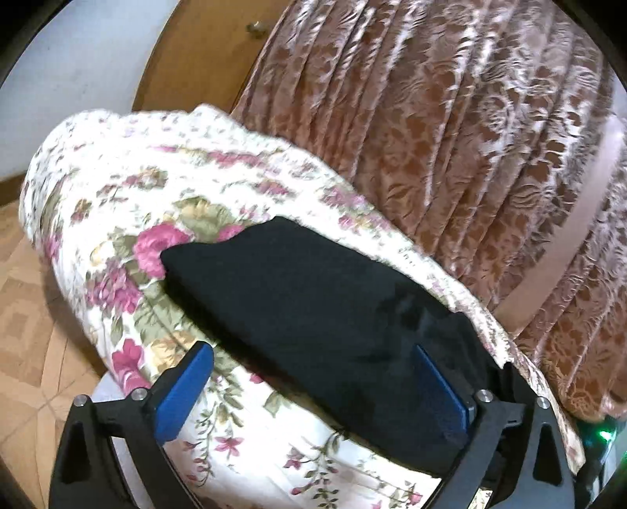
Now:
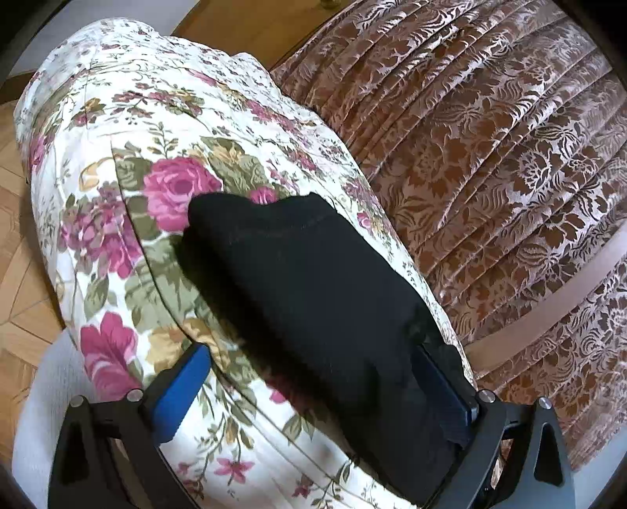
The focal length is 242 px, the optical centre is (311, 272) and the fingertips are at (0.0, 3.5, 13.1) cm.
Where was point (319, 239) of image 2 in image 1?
[279, 253]
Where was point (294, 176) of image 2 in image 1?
[265, 206]
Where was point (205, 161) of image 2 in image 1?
[174, 223]
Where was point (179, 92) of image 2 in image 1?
[145, 173]
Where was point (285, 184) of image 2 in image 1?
[253, 217]
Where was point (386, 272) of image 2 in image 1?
[359, 264]
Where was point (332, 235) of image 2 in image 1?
[292, 247]
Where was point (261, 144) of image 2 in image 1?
[227, 189]
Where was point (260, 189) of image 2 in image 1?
[227, 229]
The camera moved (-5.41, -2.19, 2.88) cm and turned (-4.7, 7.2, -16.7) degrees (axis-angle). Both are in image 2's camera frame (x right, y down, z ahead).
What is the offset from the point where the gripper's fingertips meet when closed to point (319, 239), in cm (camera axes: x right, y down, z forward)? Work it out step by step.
Match in image 1: (279, 253)
Lens distortion: small
With the camera's turn undone = (279, 253) rotated by (4.7, -7.2, 16.7) degrees = (257, 219)
Parallax in x = 257 - 319 = -62 px
Pixels from centre = 257 - 311 = -54 px
Depth = (focal length * move right - pixels from centre * move ahead) / parallax = (242 * (-5.41) - (-54) * 2.88) / (-62) = (-1309.22 - (-155.52)) / (-62) = -1153.7 / (-62) = 18.6 cm
Right of the camera = (x - centre x) * depth / focal length = (319 - 311) * 18.6 / 242 = 0.6 cm
Down from the camera = (y - centre y) * depth / focal length = (239 - 272) * 18.6 / 242 = -2.5 cm
From the fingertips = (right, down, depth) - fingertips = (0.6, -2.5, 18.6) - (0.0, 3.5, 13.1) = (0.6, -6.0, 5.5) cm
Between the fingers? no
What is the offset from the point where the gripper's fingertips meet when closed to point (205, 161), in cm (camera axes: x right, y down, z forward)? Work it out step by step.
Match in image 1: (174, 223)
Lens distortion: too large to triangulate
Depth ≈ 15.0 cm
Right of the camera ≈ -7.7 cm
Down from the camera ≈ -8.1 cm
From the fingertips = (right, down, depth) - fingertips = (-7.7, -8.1, 15.0) - (0.0, 3.5, 13.1) = (-7.7, -11.6, 1.9) cm
Between the fingers? no
